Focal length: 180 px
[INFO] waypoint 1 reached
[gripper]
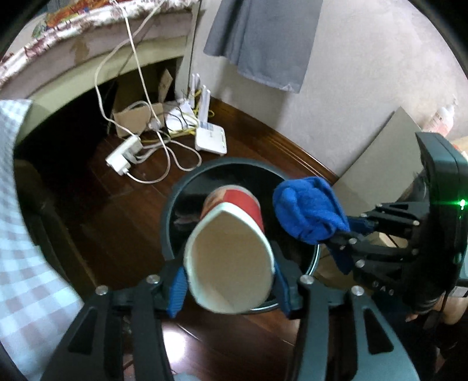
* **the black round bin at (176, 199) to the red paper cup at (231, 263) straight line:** 175 mm.
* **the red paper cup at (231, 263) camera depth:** 92 mm.
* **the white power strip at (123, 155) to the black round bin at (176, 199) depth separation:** 248 mm.
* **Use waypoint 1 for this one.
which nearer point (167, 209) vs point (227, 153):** Point (167, 209).
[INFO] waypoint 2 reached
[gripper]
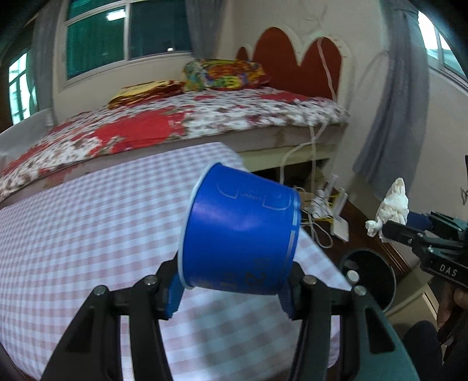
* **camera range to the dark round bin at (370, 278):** 447 mm.
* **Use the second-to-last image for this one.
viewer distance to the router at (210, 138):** 607 mm.
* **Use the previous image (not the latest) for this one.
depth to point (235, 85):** 603 mm.
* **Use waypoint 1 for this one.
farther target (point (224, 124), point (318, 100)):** Point (224, 124).
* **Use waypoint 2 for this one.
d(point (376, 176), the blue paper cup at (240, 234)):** 755 mm.
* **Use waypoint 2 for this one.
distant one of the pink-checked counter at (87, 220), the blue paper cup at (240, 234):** The pink-checked counter.
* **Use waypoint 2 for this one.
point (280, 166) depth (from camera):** 751 mm.
